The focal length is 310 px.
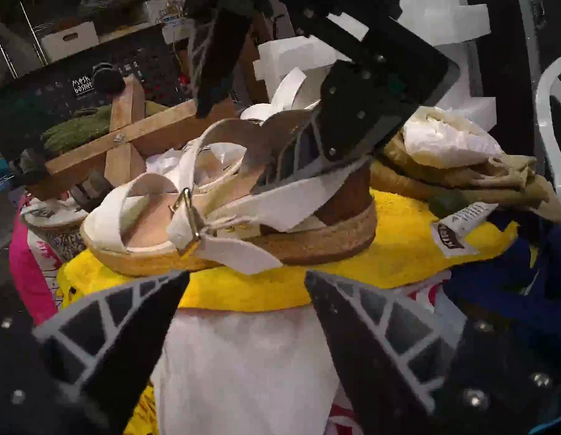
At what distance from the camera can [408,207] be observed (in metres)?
0.236

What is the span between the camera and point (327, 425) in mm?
120

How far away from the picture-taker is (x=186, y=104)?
389mm

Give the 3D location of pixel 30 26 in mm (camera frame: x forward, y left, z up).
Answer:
(1392, 1496, 1144)

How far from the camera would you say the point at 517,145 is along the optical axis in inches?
37.85

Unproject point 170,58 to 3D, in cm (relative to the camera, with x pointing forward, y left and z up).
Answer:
(70.4, 27.4, 40.4)

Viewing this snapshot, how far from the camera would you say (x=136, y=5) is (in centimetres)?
178.5

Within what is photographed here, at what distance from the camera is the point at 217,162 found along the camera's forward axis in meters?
0.472

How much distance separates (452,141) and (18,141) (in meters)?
0.792

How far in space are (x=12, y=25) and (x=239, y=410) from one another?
9.095 ft

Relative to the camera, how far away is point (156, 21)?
5.967ft

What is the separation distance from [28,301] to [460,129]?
93.8 cm

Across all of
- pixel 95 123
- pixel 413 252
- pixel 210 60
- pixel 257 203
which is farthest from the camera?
pixel 95 123

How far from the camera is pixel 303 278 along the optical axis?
0.181m

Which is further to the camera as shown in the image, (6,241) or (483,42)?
(6,241)

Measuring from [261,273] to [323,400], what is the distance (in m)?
0.078

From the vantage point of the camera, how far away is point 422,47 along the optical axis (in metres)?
0.094

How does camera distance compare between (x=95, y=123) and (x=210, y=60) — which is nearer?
(x=210, y=60)

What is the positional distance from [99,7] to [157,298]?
2306mm

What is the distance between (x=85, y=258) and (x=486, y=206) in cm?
35.6

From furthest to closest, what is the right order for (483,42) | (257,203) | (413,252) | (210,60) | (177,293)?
(483,42) → (413,252) → (210,60) → (257,203) → (177,293)

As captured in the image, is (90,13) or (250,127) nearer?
(250,127)

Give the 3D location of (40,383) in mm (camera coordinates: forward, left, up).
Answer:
(49, 46, -33)
